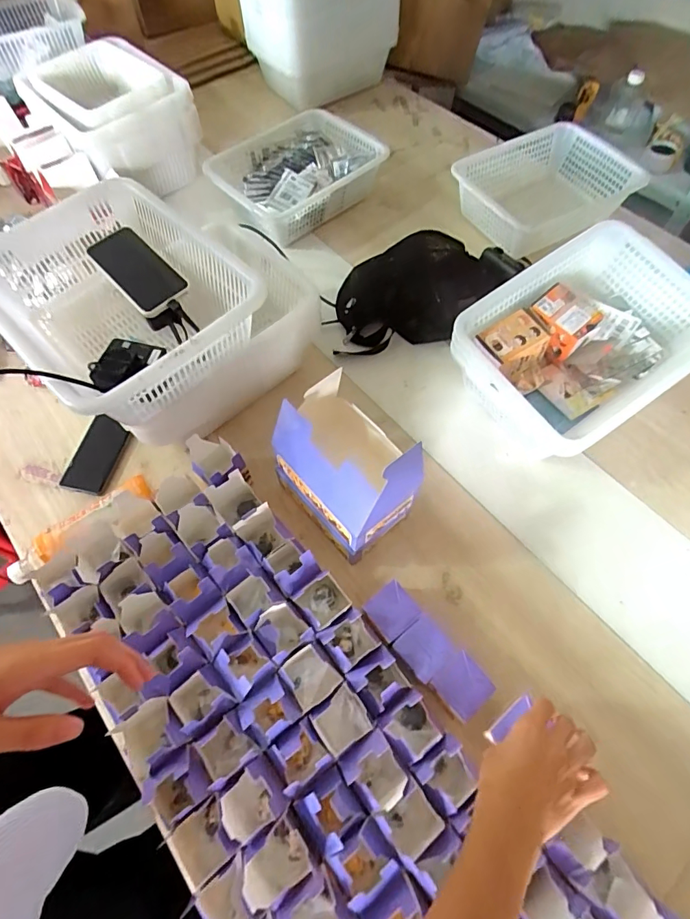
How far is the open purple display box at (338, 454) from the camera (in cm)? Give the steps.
Endpoints: (283, 400), (396, 524)
True size ≈ 23.3 cm
Size in the image = sqrt((396 - 283)^2 + (524 - 400)^2) = 168 px
Focal length ≈ 460 px
Distance = focal length * true size / size in the image = 460 * 23.3 / 168 = 63.8 cm
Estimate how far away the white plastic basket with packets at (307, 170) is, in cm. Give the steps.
Endpoints: (246, 220), (376, 138)
True size ≈ 34.7 cm
Size in the image = sqrt((376 - 246)^2 + (220 - 138)^2) = 154 px
Distance = focal length * true size / size in the image = 460 * 34.7 / 154 = 103.6 cm
